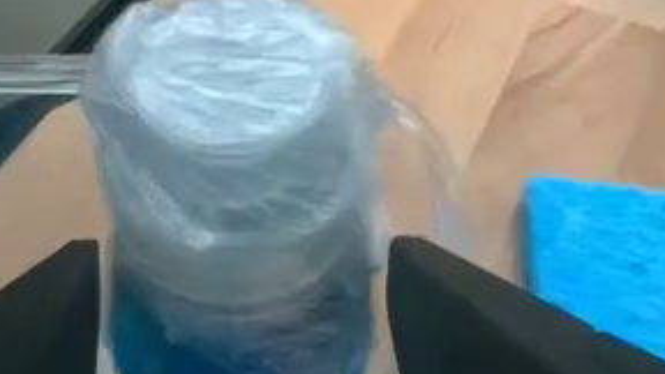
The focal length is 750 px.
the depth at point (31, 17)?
1.469m
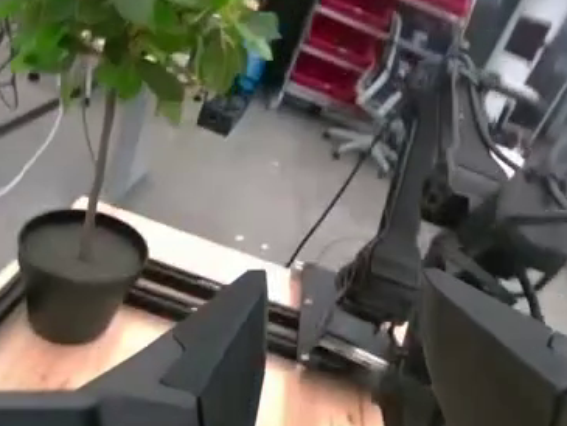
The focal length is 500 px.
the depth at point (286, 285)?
0.721m
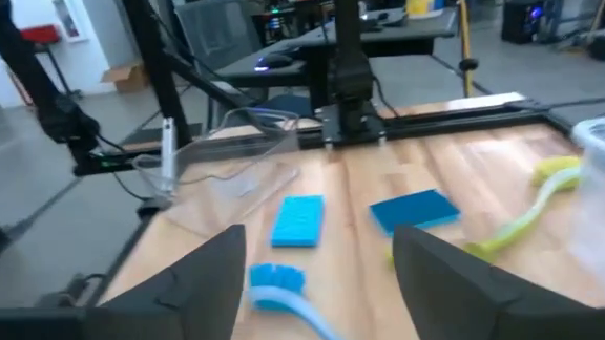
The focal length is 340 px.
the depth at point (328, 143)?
0.690m
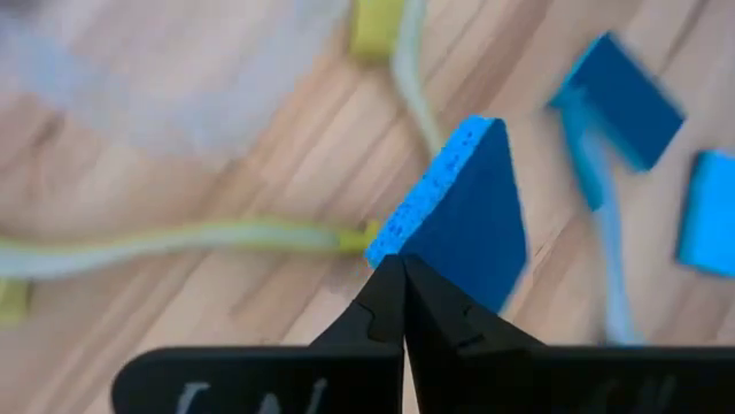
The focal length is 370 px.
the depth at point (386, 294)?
0.078m
